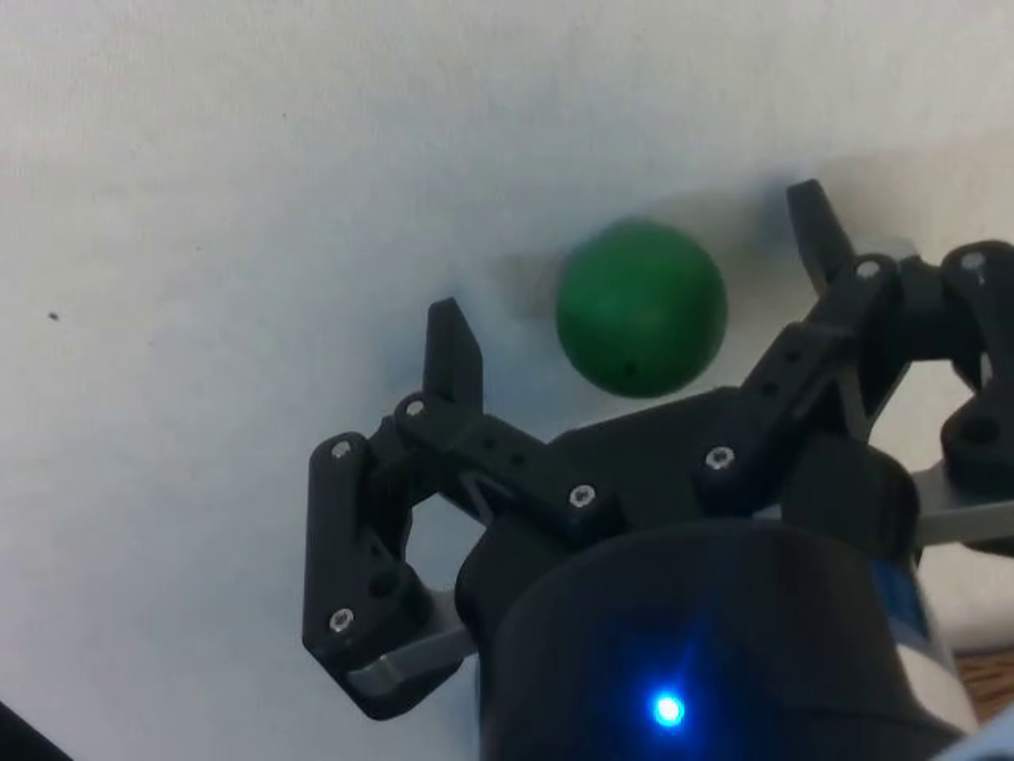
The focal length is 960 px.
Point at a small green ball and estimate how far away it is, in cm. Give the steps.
Location: (642, 308)
Edges: (569, 358), (713, 259)
Apparent size = sqrt((713 - 569)**2 + (358 - 259)**2) = 175 px
Actual size ~ 4.2 cm
Depth = focal length * actual size / apparent size = 960 * 4.2 / 175 = 23.0 cm
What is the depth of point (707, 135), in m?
0.235
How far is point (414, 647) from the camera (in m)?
0.154
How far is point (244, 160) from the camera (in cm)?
25.0
